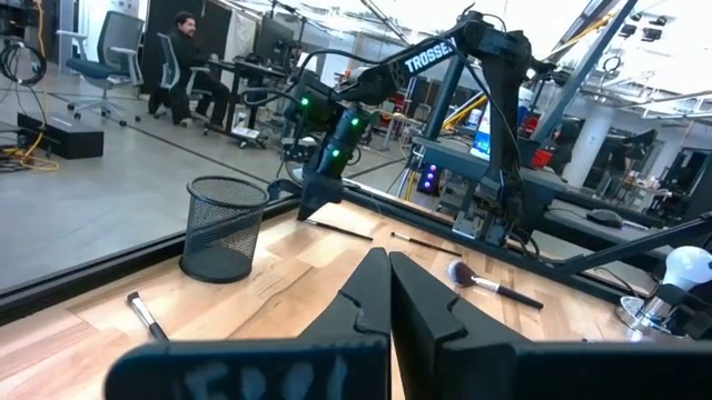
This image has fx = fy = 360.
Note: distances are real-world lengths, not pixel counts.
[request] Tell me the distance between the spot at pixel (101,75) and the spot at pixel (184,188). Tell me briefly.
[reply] About 6.2 ft, straight-line.
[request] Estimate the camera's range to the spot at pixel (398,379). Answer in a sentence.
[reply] The camera is 0.9 ft from the spot at pixel (398,379).
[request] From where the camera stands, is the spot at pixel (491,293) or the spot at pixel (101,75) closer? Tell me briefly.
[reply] The spot at pixel (491,293), it seems.
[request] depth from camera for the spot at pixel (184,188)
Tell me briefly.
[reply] Looks like 7.0 ft.
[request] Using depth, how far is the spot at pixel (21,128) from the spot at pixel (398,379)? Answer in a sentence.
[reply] They're about 9.5 ft apart.
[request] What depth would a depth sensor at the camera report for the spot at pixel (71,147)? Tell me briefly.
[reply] About 7.1 ft.
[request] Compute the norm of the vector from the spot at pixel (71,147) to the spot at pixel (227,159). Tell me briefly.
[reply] Somewhere around 3.0 ft.
